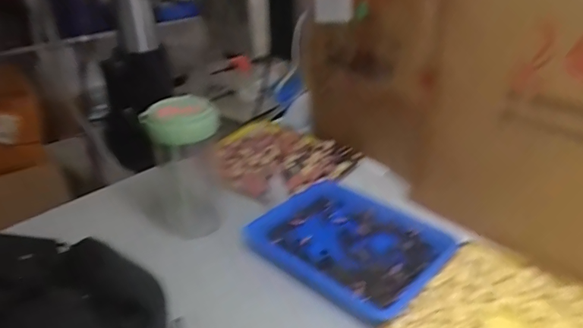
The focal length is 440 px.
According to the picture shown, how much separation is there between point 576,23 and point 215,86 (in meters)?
0.845

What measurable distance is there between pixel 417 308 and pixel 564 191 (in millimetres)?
207

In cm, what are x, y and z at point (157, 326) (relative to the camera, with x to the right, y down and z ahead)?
(-13.0, 15.8, 42.2)

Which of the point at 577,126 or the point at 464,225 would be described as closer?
the point at 577,126

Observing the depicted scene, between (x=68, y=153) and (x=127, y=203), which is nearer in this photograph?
(x=127, y=203)

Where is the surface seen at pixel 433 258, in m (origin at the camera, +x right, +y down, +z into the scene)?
(0.166, 0.110, 0.509)

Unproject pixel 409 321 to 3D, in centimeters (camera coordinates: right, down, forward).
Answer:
(11.7, 15.6, 43.2)

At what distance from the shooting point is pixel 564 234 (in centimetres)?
49.3

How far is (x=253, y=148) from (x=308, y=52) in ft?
0.659

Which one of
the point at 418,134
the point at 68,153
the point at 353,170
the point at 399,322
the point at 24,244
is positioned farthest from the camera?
the point at 68,153

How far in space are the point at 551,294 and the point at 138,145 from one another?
2.507 ft

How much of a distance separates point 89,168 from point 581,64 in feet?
3.453

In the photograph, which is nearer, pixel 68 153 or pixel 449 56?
pixel 449 56

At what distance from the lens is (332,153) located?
73.8 centimetres

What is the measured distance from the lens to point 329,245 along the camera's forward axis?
0.541m

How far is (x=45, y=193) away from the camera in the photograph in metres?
1.292

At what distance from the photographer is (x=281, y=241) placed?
54.0 cm

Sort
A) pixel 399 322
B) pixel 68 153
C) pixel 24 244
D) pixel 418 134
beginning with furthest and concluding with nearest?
pixel 68 153 > pixel 418 134 > pixel 24 244 > pixel 399 322

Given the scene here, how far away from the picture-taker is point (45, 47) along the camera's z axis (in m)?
1.761

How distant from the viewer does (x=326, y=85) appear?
78.1cm

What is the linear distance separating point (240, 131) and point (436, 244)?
1.451ft

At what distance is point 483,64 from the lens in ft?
1.641

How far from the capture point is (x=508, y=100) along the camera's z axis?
48.9 cm
